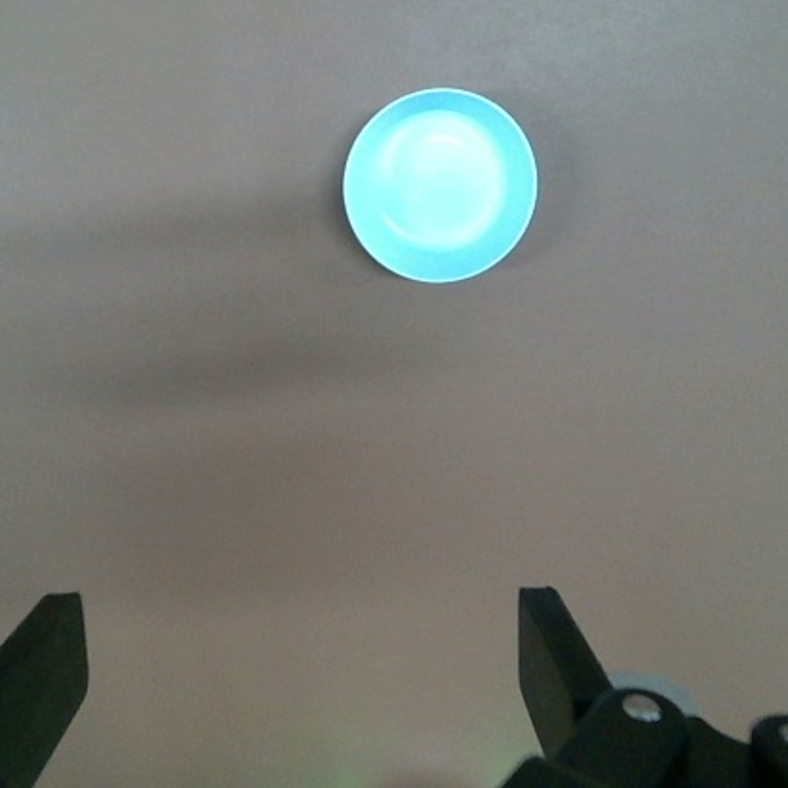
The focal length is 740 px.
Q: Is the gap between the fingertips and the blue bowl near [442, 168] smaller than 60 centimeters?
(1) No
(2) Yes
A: (2) Yes
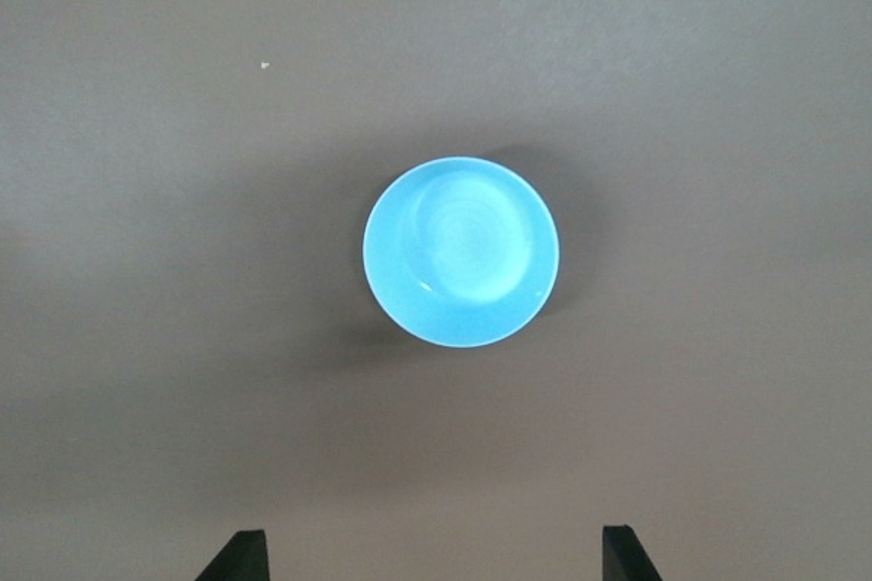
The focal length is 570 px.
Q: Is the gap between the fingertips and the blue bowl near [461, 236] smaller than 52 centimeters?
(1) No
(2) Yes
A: (2) Yes
